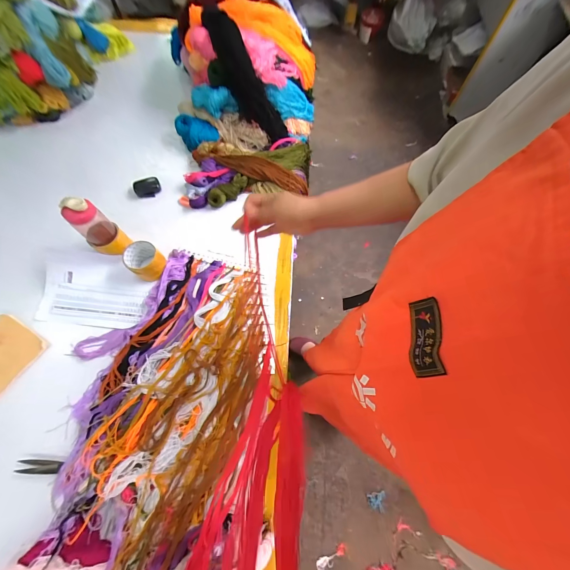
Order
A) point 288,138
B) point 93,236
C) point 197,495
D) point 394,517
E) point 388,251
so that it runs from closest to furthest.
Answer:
point 197,495 → point 93,236 → point 288,138 → point 394,517 → point 388,251

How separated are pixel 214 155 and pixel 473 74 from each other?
205.3 centimetres

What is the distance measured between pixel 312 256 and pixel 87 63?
128.3 centimetres

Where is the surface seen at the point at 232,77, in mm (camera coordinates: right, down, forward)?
(-161, -631, 804)

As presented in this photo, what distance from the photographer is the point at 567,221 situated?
5.90 inches

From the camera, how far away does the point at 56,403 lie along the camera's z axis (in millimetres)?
608

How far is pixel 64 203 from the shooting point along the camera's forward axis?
1.934ft

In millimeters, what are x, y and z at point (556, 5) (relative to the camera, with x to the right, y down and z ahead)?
(1653, -1701, 1610)

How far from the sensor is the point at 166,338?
2.018 ft

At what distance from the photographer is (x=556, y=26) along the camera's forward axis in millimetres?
1688

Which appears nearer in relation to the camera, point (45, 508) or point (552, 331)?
point (552, 331)

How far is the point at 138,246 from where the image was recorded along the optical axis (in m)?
0.69

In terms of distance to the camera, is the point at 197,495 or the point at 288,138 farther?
the point at 288,138

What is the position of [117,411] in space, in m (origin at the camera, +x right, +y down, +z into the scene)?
(-0.353, 0.267, 0.557)

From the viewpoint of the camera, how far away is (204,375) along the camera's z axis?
23.15 inches

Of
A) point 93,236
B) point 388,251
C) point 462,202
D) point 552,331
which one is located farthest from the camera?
point 388,251

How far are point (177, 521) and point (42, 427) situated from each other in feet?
1.24

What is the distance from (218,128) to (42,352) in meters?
0.82

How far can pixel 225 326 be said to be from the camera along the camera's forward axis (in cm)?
65.2

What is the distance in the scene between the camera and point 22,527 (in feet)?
1.73

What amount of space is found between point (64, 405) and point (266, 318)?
1.649ft

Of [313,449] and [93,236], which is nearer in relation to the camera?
[93,236]

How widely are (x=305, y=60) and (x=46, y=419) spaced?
129.2cm
